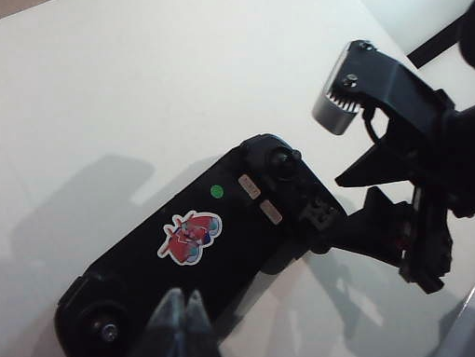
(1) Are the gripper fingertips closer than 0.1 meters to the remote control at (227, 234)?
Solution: No.
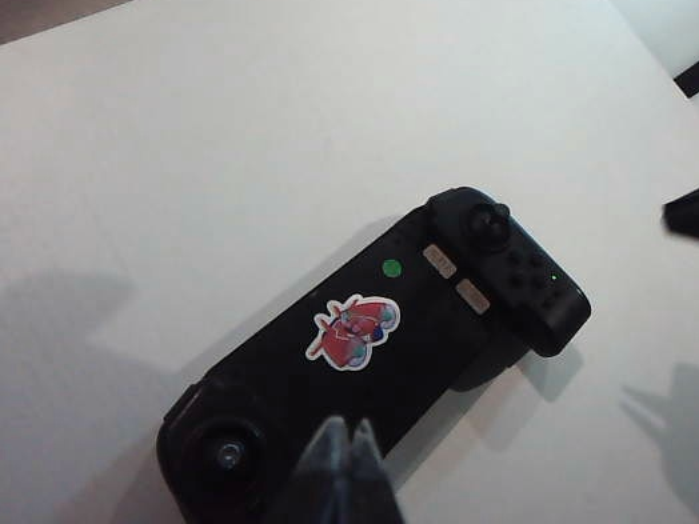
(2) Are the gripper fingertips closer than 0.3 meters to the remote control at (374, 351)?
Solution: Yes.
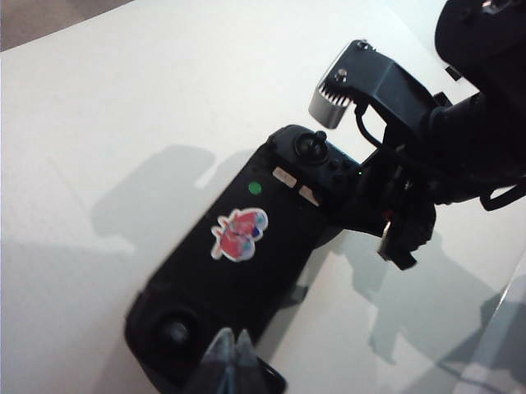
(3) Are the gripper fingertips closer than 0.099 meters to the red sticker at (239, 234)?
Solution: No.
